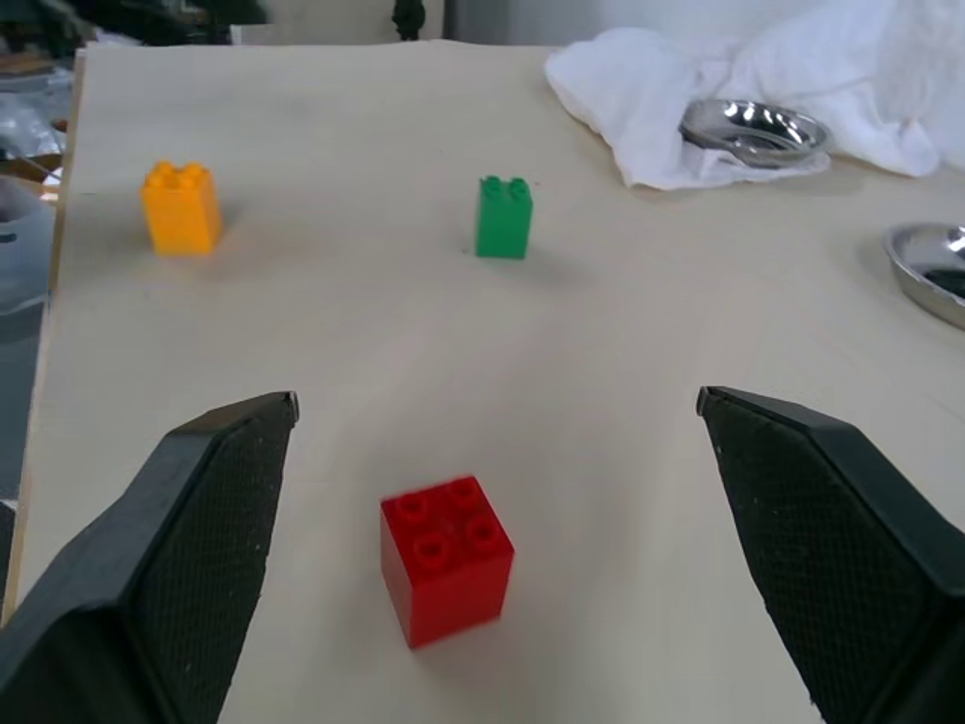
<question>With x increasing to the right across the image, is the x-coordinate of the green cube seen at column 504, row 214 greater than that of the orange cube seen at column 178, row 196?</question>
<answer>yes</answer>
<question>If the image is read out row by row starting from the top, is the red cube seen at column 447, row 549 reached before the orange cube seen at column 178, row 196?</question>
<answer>no</answer>
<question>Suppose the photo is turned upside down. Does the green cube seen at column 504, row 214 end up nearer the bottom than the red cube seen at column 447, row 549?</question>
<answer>yes</answer>
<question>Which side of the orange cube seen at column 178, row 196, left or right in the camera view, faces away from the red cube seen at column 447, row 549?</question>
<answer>left</answer>
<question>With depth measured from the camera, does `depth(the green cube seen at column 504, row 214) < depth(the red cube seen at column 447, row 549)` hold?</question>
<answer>no</answer>
